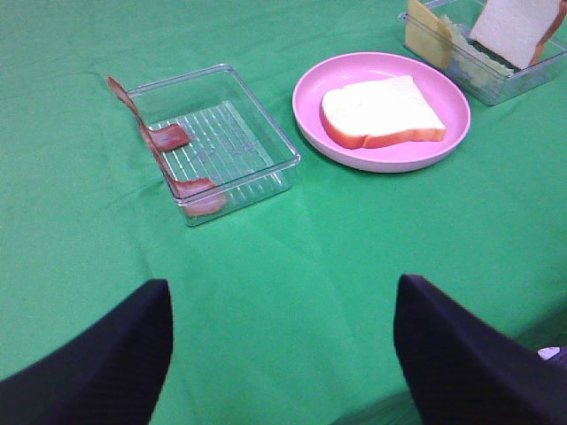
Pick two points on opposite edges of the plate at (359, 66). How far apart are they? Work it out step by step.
Actual size ≈ 20.6 cm
Edge pixels: (294, 112), (469, 112)
Apparent size = 469 - 294 = 175 px
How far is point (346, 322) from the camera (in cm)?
37.8
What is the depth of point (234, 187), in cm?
41.9
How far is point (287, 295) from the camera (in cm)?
39.4
